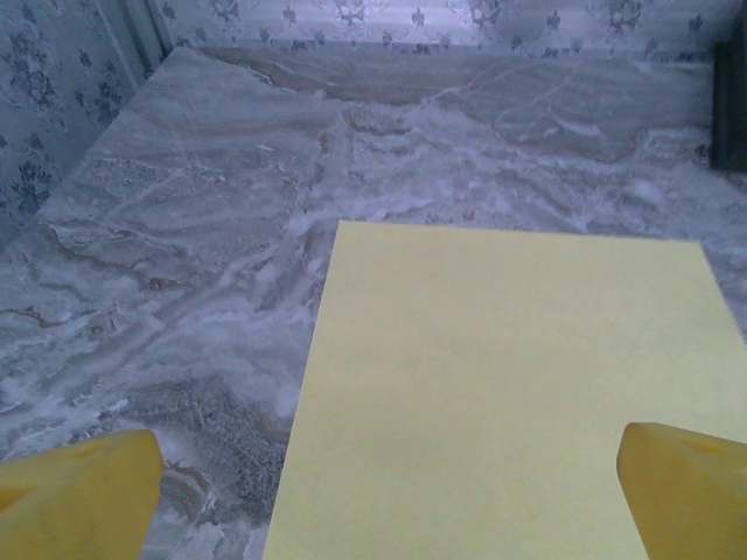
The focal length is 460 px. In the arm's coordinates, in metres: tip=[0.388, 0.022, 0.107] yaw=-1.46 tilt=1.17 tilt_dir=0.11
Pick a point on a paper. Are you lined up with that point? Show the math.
Paper: pixel (483, 366)
Where the gripper would land if it went straight down: (386, 547)
Offset right in the image ≈ 0.044 m
Offset up in the image ≈ 0.071 m
Image right, in the arm's axes = (cos(yaw), sin(yaw)) = (cos(-1.46), sin(-1.46)) = (0.111, -0.994)
Image up, in the arm's axes = (-sin(yaw), cos(yaw)) = (0.994, 0.111)
Move = offset right × image right + offset up × image up = 0.044 × (0.111, -0.994) + 0.071 × (0.994, 0.111) = (0.075, -0.036) m
Goal = tip + move = (0.388, 0.022) + (0.075, -0.036) = (0.463, -0.014) m
Distance to move = √(0.075² + (-0.036)²) = 0.083 m
Lined up (within 0.02 m)? 0.083 ≥ 0.02, so no
